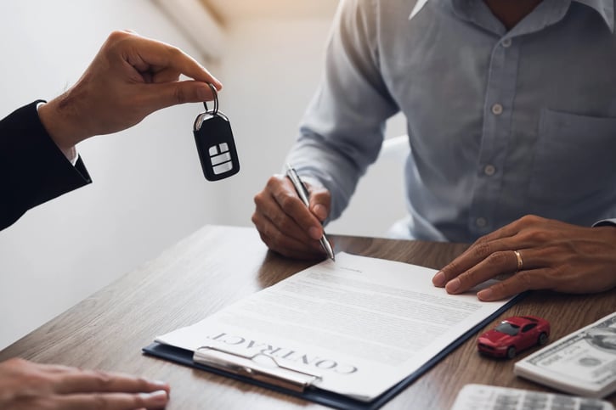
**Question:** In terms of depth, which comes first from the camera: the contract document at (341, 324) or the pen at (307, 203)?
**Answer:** contract document

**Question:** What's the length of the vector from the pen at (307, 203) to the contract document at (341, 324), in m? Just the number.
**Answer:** 0.269

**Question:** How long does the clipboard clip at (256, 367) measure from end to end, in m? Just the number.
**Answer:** 0.115

